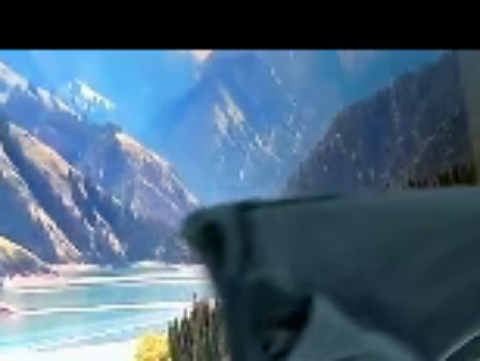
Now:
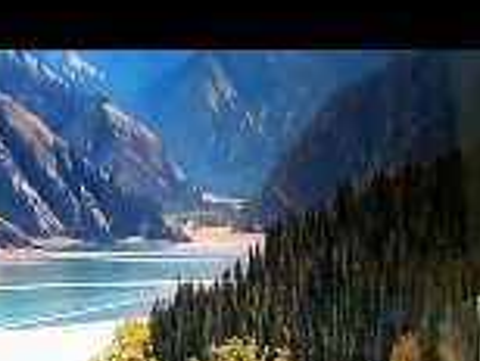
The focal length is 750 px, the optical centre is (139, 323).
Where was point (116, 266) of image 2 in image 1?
[133, 289]
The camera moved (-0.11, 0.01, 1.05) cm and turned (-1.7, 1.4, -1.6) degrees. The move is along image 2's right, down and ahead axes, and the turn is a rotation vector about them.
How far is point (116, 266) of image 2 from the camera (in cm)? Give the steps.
Match in image 1: (133, 289)
Lens distortion: small
Corrected for the turn = (133, 289) rotated by (1.7, -1.4, 1.6) degrees = (116, 266)
Parallax in x = 116 − 116 = 0 px, too small to triangulate
Estimated depth ≈ 49.8 cm
